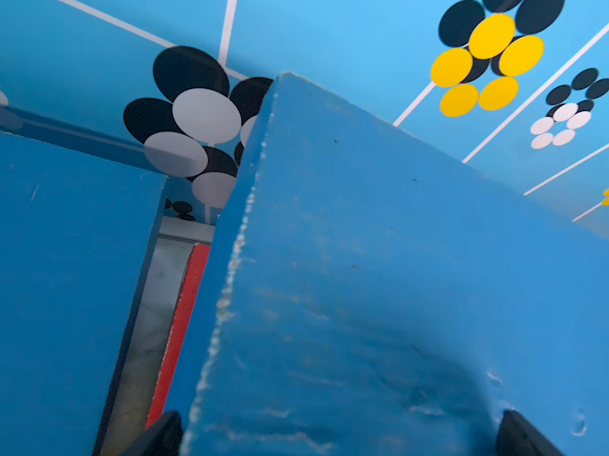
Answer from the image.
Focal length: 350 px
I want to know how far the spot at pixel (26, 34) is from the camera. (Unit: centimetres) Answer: Approximately 25 cm
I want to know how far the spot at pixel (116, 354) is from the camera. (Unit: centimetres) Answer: Approximately 20 cm
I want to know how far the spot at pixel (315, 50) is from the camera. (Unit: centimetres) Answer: Approximately 26 cm
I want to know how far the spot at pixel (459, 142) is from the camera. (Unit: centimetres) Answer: Approximately 33 cm
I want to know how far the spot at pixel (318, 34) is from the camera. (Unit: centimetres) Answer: Approximately 25 cm
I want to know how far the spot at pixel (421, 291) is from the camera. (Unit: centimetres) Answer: Approximately 10 cm
